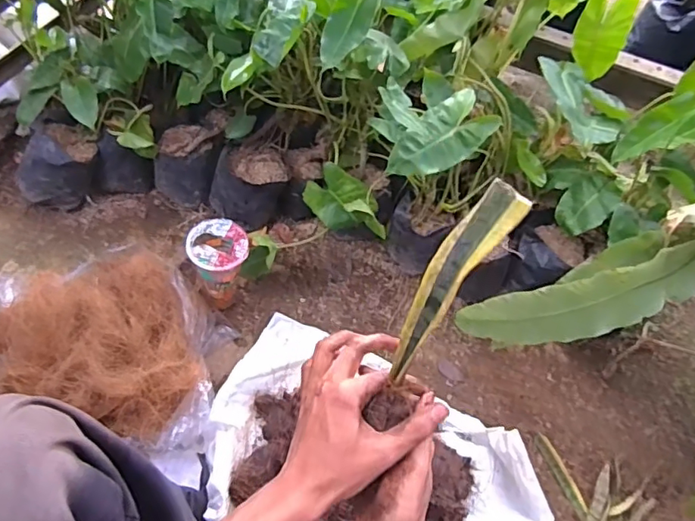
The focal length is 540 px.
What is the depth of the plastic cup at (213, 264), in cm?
86.4
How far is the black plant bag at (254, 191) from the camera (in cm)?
98.5
